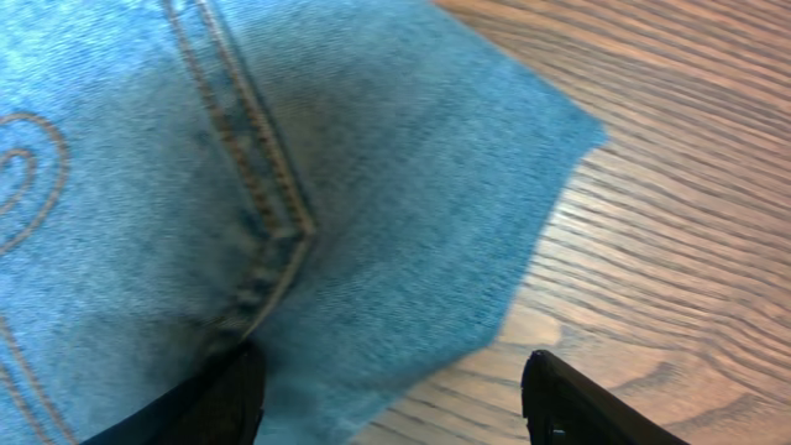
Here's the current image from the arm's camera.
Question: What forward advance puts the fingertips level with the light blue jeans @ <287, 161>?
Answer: Approx. 0.05 m.

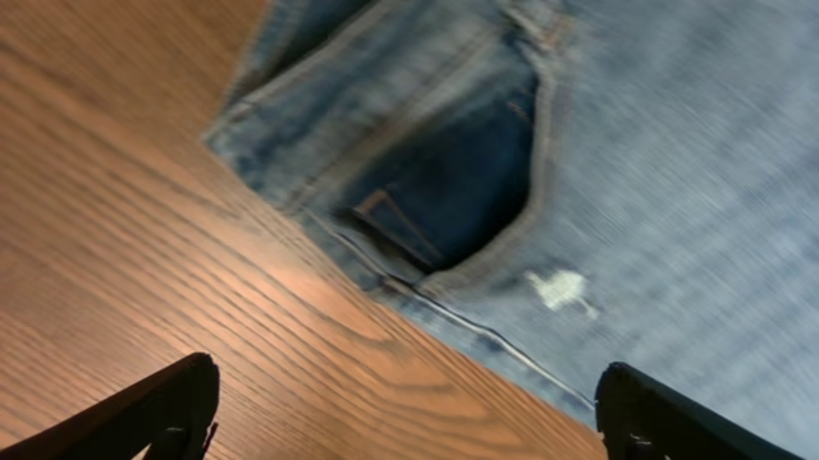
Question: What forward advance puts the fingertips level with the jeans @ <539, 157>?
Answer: Approx. 0.08 m.

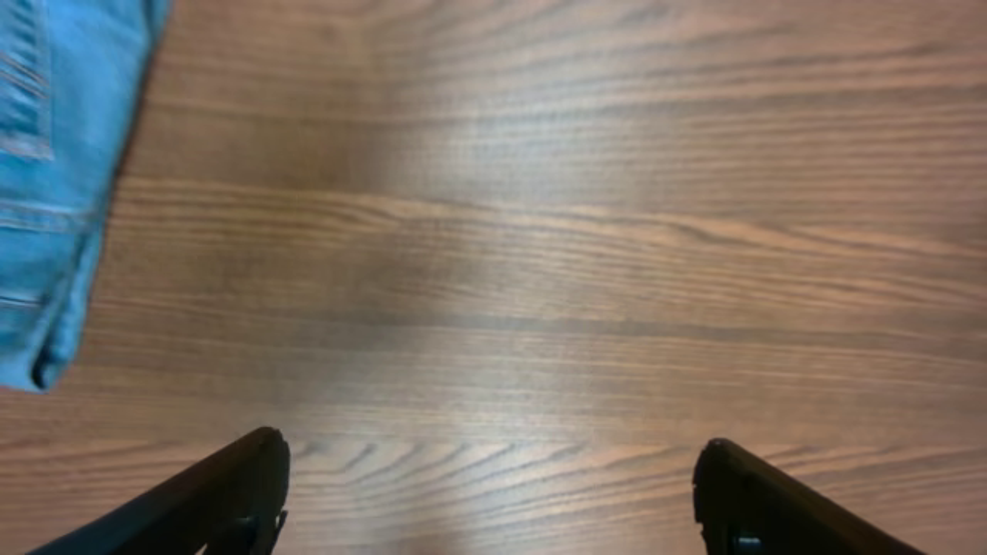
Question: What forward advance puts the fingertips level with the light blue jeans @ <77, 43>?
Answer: Approx. 0.18 m.

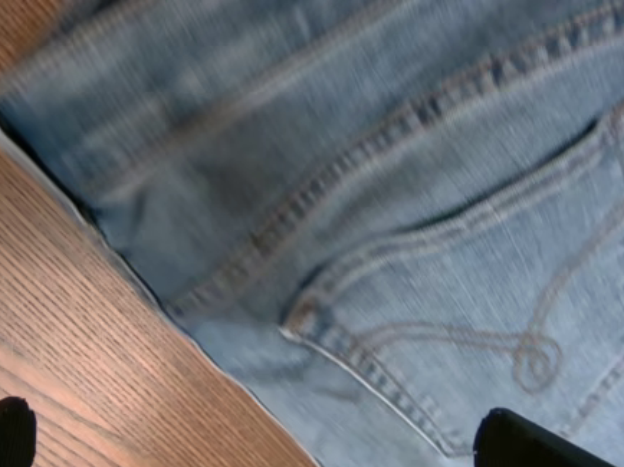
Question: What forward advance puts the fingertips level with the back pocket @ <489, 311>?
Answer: Approx. 0.11 m.

